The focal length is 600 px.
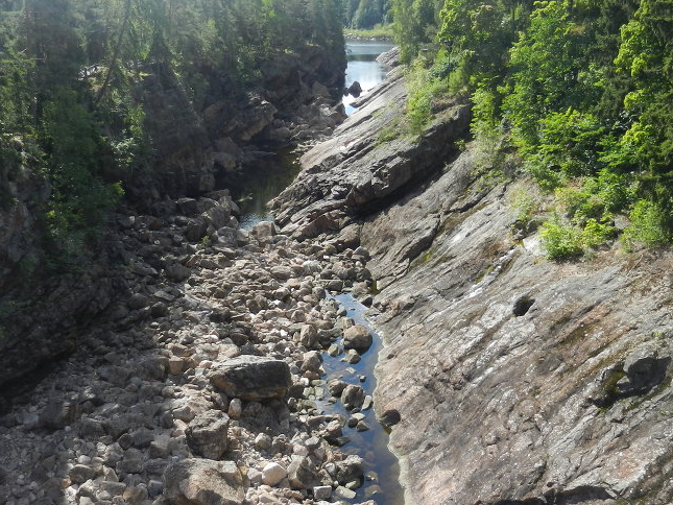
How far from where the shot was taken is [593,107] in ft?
83.1

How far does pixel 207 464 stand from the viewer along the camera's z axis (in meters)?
17.3

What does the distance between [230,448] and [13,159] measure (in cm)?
1569

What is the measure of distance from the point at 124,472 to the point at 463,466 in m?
10.0

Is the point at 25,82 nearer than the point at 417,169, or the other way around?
the point at 25,82

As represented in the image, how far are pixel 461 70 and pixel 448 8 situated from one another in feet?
12.3

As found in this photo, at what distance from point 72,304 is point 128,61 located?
3270 centimetres

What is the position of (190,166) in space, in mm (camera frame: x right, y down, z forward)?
(-12184, -7198, 50824)

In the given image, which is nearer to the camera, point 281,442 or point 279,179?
point 281,442

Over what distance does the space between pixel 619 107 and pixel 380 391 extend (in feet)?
46.5

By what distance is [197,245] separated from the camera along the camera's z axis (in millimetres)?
36240

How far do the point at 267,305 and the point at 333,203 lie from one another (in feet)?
36.8

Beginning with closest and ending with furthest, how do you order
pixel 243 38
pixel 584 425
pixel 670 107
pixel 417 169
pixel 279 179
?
pixel 584 425 < pixel 670 107 < pixel 417 169 < pixel 279 179 < pixel 243 38

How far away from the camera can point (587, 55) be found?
26901mm

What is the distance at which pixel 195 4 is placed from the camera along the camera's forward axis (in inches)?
3122

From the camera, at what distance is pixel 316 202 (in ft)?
133

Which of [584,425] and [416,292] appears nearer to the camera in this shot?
[584,425]

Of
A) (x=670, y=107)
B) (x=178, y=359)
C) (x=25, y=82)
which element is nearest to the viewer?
(x=670, y=107)

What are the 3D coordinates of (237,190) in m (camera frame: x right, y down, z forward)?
(-8.61, -5.41, 52.86)

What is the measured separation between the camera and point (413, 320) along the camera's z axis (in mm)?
25515

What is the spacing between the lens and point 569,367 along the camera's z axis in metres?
16.4

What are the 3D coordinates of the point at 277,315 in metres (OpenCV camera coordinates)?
(-2.81, 3.00, 28.76)

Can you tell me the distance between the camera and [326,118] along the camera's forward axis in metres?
73.7
